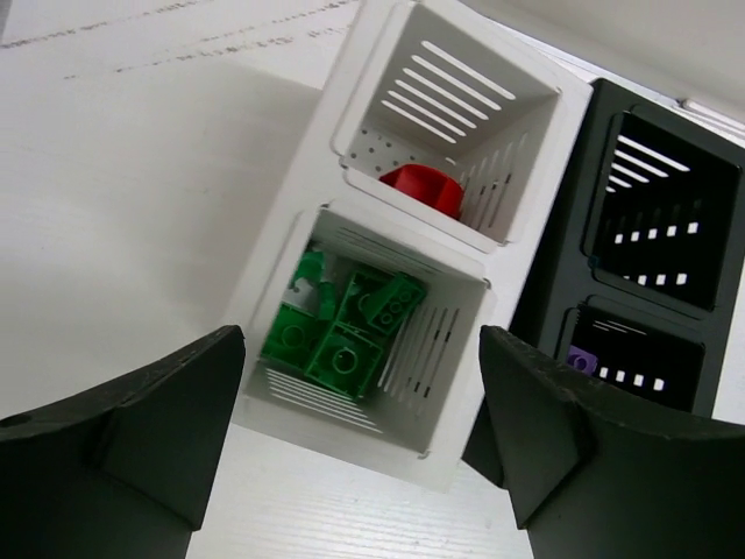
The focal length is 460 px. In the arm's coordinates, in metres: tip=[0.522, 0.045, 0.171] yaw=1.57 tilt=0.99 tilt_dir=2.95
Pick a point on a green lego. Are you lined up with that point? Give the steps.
Green lego: pixel (391, 303)
Spot straight below the gripper: (309, 328)
Error right in the picture ≈ 0.039 m
Error up in the picture ≈ 0.013 m
Picture right, in the arm's axes = (cos(yaw), sin(yaw)) = (cos(1.57), sin(1.57)) = (0.001, 1.000)
Picture up, in the arm's axes = (-sin(yaw), cos(yaw)) = (-1.000, 0.001)
Move = error right × picture right + error up × picture up = 0.039 × (0.001, 1.000) + 0.013 × (-1.000, 0.001) = (-0.013, 0.039) m
Goal = tip + move = (0.522, 0.045) + (-0.013, 0.039) = (0.509, 0.084) m
Distance to move = √((-0.013)² + 0.039²) = 0.041 m
Lined up (within 0.02 m)? 0.041 ≥ 0.02, so no
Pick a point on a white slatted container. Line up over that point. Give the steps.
White slatted container: pixel (431, 86)
Spot straight below the gripper: (309, 328)
Error right in the picture ≈ 0.052 m
Error up in the picture ≈ 0.121 m
Picture right, in the arm's axes = (cos(yaw), sin(yaw)) = (cos(1.57), sin(1.57)) = (0.001, 1.000)
Picture up, in the arm's axes = (-sin(yaw), cos(yaw)) = (-1.000, 0.001)
Move = error right × picture right + error up × picture up = 0.052 × (0.001, 1.000) + 0.121 × (-1.000, 0.001) = (-0.121, 0.052) m
Goal = tip + move = (0.522, 0.045) + (-0.121, 0.052) = (0.401, 0.097) m
Distance to move = √((-0.121)² + 0.052²) = 0.132 m
Lined up before the move (within 0.02 m)? 0.132 ≥ 0.02, so no
